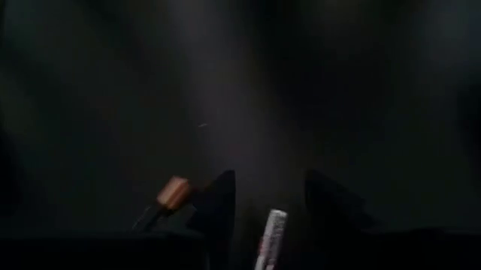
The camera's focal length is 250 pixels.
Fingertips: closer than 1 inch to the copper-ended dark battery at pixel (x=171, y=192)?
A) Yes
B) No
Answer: B
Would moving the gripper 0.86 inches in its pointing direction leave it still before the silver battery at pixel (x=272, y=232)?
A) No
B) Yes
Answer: A
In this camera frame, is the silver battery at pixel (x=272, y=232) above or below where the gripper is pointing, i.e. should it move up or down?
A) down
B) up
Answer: A
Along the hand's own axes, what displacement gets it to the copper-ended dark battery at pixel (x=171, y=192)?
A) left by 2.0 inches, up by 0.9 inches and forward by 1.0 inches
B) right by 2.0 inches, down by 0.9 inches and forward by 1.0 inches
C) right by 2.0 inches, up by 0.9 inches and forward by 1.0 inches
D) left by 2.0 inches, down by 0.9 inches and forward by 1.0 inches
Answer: D
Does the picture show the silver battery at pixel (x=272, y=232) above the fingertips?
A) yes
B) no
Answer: B
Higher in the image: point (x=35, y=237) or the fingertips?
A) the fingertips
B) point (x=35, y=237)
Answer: A
